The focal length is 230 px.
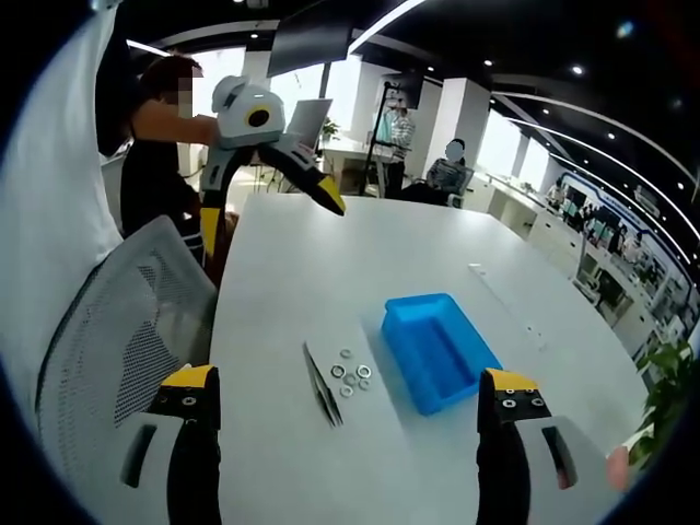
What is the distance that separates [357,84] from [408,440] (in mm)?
4517

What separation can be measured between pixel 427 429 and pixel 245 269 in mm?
391

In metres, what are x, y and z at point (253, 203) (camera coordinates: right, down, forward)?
(-0.302, -0.195, 0.648)

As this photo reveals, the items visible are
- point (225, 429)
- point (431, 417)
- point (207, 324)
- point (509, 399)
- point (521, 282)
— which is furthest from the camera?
point (521, 282)

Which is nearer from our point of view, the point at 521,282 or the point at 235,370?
the point at 235,370

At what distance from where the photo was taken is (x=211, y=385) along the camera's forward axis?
3.30 inches

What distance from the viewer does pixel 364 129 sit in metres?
3.62

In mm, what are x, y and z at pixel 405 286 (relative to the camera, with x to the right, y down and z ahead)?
(105, 36, 444)

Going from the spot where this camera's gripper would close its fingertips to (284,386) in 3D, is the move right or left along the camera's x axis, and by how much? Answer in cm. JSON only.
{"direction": "left", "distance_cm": 8.3}

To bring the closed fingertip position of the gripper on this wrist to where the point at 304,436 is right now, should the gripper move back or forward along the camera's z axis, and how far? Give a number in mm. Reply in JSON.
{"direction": "forward", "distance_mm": 70}

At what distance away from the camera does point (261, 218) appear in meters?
0.58

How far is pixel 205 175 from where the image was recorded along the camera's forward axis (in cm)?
20.8

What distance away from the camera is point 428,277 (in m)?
0.48

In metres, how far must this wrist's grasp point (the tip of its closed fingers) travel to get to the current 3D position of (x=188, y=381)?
0.09

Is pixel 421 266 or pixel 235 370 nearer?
pixel 235 370

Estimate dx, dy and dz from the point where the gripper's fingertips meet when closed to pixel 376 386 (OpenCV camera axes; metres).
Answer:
(0.028, 0.089, 0.138)

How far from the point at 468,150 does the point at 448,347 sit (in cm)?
448.2

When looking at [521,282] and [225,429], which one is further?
[521,282]

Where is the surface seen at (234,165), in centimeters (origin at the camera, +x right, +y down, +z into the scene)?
(-13.7, -12.0, 22.8)

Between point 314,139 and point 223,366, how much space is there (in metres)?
0.81

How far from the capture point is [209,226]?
21.2 centimetres

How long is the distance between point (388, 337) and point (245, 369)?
0.20 m

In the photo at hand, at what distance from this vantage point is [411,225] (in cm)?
70.3

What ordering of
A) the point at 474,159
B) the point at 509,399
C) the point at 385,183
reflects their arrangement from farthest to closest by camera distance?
the point at 474,159, the point at 385,183, the point at 509,399

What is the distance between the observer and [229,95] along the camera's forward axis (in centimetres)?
17.6

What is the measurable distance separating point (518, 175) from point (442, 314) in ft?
20.08

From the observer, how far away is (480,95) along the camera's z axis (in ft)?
9.40
